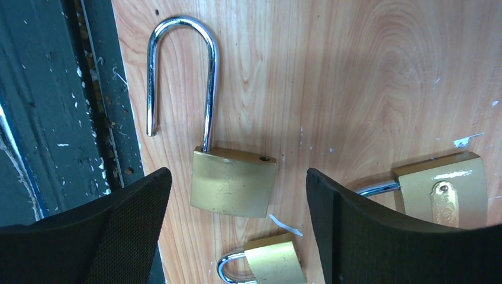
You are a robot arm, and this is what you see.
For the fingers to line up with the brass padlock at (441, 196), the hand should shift one hundred thirty-three millimetres right.
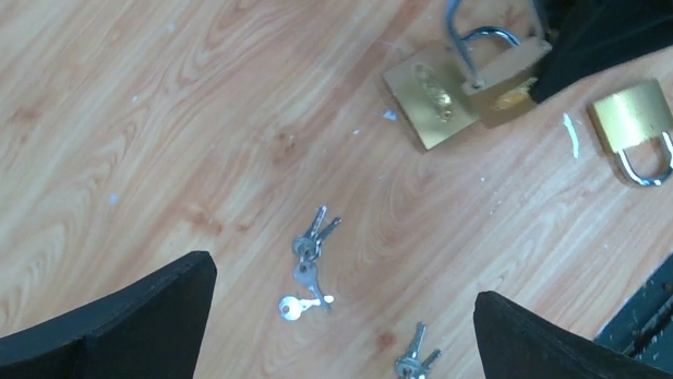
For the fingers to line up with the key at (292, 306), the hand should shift thirty-six millimetres left.
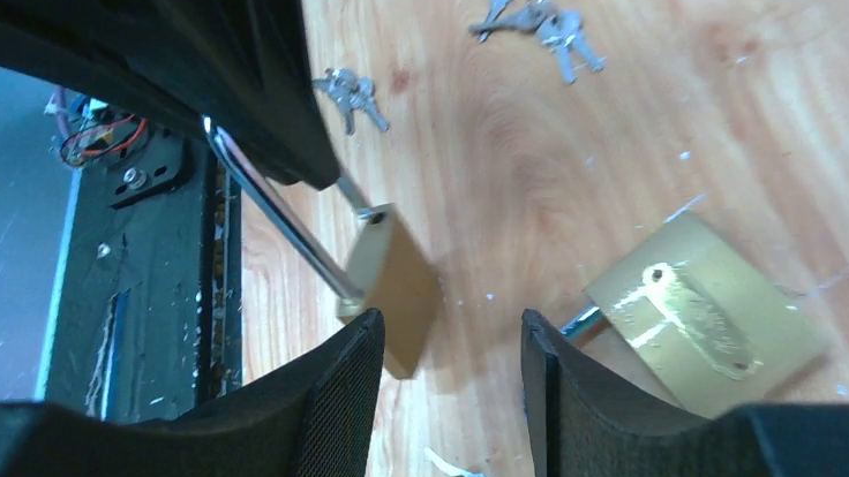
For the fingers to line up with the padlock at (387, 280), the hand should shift twenty-five millimetres left.
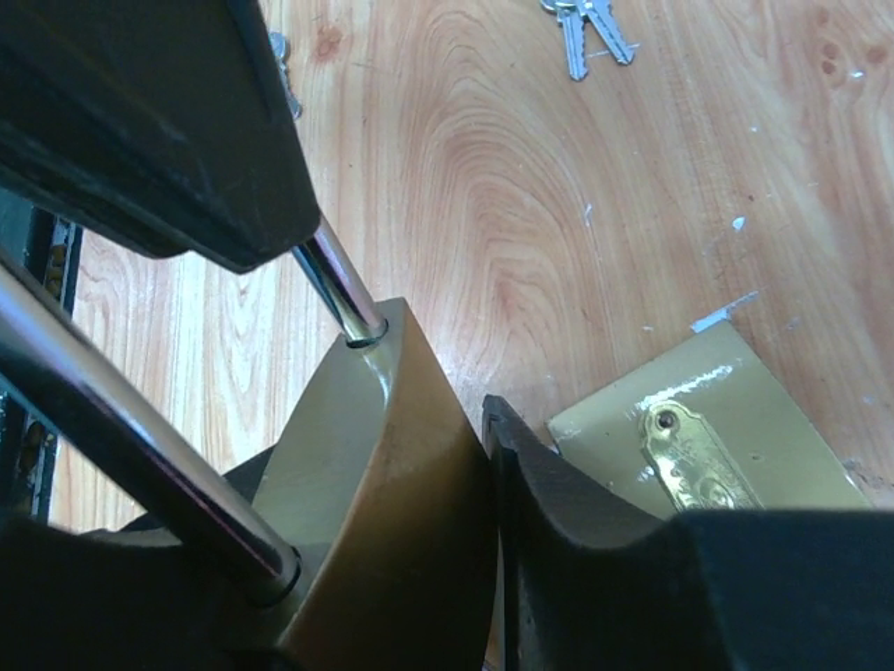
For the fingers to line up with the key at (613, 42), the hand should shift fifty-nine millimetres right.
